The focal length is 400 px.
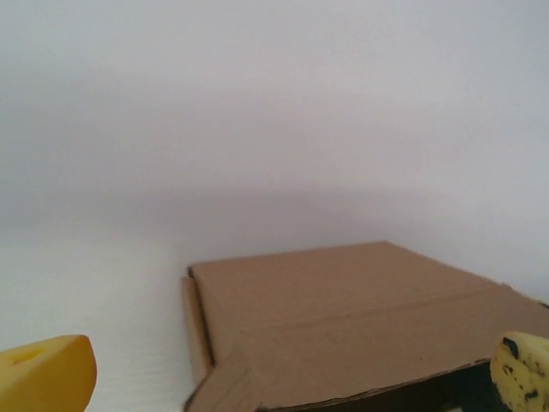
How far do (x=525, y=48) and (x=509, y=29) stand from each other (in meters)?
0.03

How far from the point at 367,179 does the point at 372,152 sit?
1.01 inches

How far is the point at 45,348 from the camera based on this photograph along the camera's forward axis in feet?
0.27

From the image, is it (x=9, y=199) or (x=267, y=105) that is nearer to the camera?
(x=9, y=199)

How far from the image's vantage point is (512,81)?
41.8 cm

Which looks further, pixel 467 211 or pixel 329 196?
pixel 467 211

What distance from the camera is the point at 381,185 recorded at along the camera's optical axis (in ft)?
1.05

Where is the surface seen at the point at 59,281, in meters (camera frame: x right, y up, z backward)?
(-0.121, -0.043, -0.226)

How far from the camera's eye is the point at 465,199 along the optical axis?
34.8cm

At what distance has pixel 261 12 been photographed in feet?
1.07

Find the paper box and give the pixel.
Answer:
[341,313]

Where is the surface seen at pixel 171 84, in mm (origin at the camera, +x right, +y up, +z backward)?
(-73, 87, -283)

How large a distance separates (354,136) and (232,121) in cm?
10.3

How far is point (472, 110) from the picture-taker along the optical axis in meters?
0.38

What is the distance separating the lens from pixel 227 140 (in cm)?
28.5

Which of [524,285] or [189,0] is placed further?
[524,285]

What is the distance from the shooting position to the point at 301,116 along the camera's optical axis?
1.024 ft

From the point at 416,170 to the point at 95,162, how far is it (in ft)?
0.82

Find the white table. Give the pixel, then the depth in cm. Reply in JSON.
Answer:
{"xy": [271, 117], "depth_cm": 30.3}
